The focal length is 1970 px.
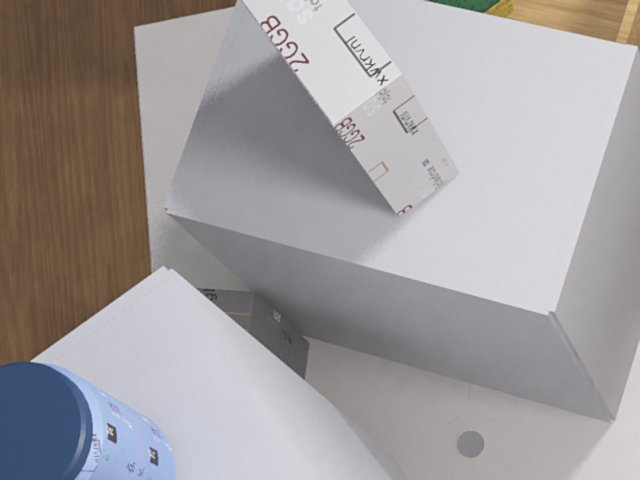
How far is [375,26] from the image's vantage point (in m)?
1.518

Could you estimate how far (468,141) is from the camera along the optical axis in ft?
4.828

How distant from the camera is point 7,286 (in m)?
2.927

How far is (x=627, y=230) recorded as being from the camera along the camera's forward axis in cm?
160.5

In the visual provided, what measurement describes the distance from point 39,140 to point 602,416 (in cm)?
143.1

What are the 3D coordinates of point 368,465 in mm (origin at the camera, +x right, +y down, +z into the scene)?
(38, 178, 1559)

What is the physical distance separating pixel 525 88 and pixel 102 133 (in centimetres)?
156.4

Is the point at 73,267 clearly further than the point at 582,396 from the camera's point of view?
Yes

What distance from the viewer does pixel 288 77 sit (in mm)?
1524

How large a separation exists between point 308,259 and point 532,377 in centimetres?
27.9

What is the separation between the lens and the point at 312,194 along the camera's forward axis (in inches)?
58.70

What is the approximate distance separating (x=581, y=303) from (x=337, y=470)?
269mm

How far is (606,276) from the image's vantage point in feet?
5.149

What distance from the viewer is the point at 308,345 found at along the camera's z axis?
187.2 cm

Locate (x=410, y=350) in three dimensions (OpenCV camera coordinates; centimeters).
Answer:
(8.1, 9.9, 175.9)

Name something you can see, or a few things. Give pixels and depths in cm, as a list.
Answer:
- coin (470, 444): 180.8 cm

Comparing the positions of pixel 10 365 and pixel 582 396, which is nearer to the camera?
pixel 10 365

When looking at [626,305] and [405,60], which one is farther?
[626,305]
